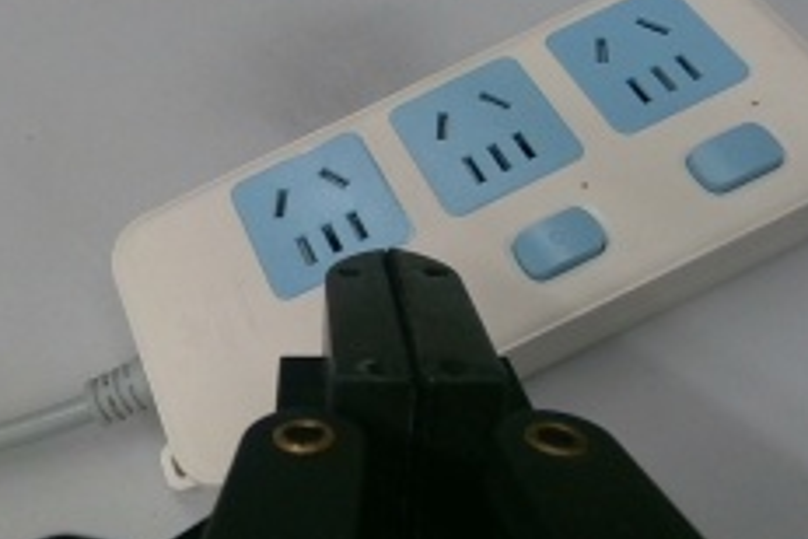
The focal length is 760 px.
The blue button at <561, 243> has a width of twelve millimetres.
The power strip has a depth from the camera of one hundred sixty-two millimetres.
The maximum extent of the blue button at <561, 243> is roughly eighteen millimetres.
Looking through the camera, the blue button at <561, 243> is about one hundred fifty-six millimetres away.
